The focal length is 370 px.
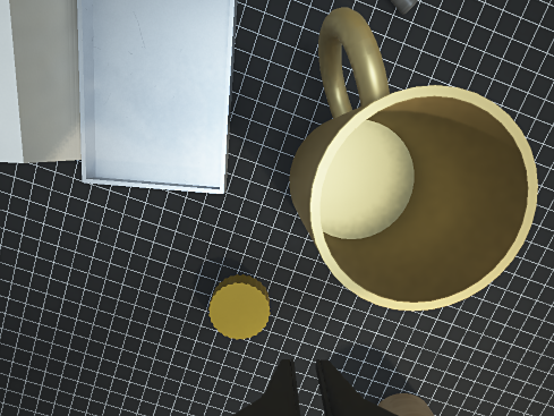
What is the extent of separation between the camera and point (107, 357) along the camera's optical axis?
0.222 meters

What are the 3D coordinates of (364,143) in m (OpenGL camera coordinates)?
(0.047, 0.035, -0.204)

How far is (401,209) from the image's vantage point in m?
0.211

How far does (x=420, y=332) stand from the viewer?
0.228 meters

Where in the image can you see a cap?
(239, 306)

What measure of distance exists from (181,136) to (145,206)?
4.5cm

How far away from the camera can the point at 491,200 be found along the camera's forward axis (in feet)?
0.455

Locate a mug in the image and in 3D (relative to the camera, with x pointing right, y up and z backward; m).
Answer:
(409, 181), at (0.073, 0.014, -0.208)

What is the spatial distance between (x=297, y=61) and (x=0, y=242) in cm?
19.7

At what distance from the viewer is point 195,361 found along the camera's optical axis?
22.5 centimetres

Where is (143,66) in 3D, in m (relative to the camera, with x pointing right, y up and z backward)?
(-0.070, 0.073, -0.194)

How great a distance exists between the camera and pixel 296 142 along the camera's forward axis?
0.677 feet

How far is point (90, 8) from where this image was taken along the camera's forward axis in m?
0.186

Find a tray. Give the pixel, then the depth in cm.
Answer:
[156,71], 19.5 cm

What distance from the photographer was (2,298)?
0.213 metres

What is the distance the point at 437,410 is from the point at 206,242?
18.7 cm

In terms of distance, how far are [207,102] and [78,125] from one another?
66mm
